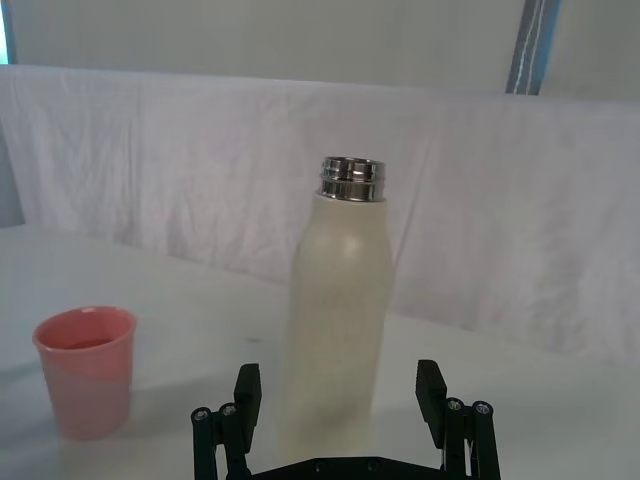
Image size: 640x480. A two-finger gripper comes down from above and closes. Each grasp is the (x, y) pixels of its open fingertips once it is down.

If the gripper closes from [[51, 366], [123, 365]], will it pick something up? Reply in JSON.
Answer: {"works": false, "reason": "too_narrow"}

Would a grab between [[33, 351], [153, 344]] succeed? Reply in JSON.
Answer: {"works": true}

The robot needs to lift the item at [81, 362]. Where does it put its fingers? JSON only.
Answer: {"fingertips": [[17, 374], [152, 348]]}

